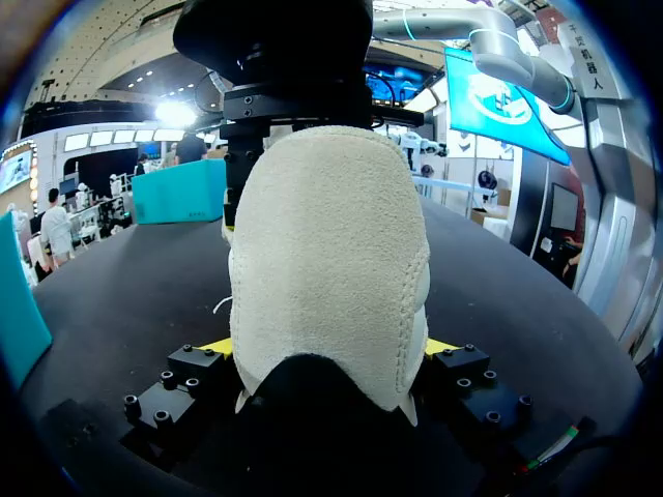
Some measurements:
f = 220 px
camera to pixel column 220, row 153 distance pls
181.1 centimetres.
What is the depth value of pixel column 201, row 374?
6.4 centimetres.
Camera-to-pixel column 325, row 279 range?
6.6 centimetres.
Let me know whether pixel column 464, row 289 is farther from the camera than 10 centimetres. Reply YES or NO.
YES.
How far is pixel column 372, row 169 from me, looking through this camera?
6.6 centimetres.
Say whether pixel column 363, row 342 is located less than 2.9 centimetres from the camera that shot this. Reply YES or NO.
NO.
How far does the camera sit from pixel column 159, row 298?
17.0 centimetres.
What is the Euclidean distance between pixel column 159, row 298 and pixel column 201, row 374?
16.3 centimetres.
